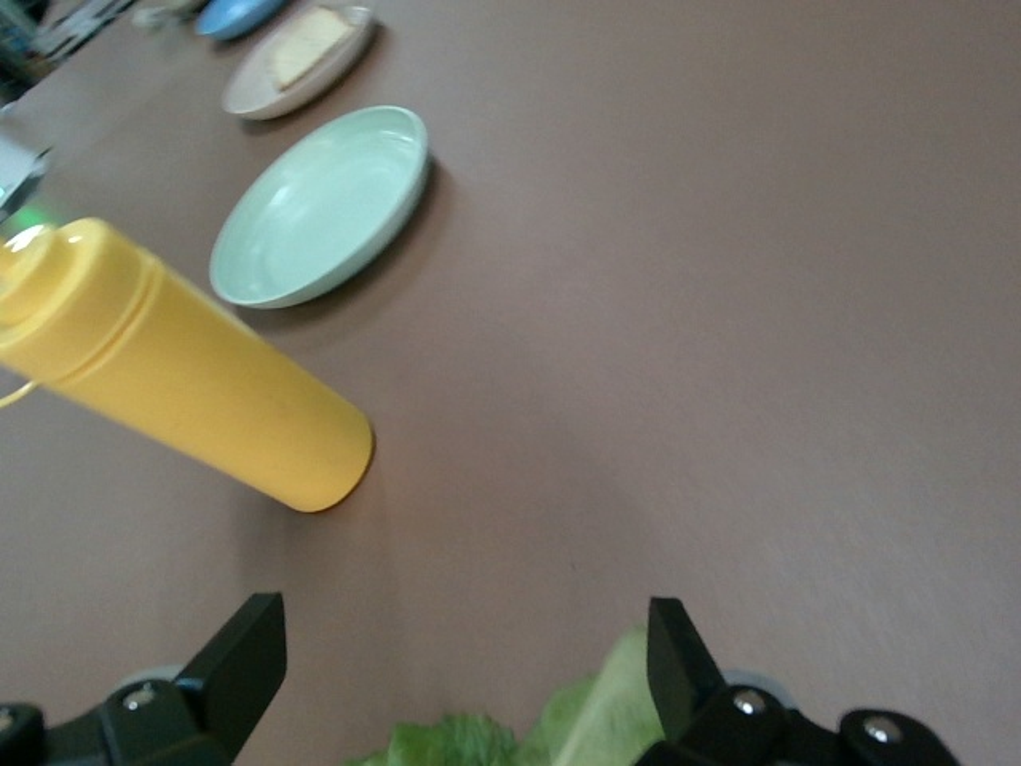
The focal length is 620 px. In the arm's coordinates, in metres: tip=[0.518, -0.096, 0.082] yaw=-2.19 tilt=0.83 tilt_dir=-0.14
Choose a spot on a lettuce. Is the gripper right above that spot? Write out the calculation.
Lettuce: pixel (607, 725)
Spot straight below the gripper: (589, 663)
Gap right in the image ≈ 0.014 m
Gap up in the image ≈ -0.023 m
Image right, in the arm's axes = (cos(yaw), sin(yaw)) = (cos(-2.19), sin(-2.19)) = (-0.580, -0.814)
Image up, in the arm's axes = (-sin(yaw), cos(yaw)) = (0.814, -0.580)
Move = gap right × image right + gap up × image up = 0.014 × (-0.580, -0.814) + (-0.023) × (0.814, -0.580) = (-0.027, 0.002) m
New position = tip + move = (0.518, -0.096) + (-0.027, 0.002) = (0.491, -0.094) m
Distance to move = √((-0.027)² + 0.002²) = 0.027 m
Lined up (within 0.02 m)? 0.027 ≥ 0.02, so no
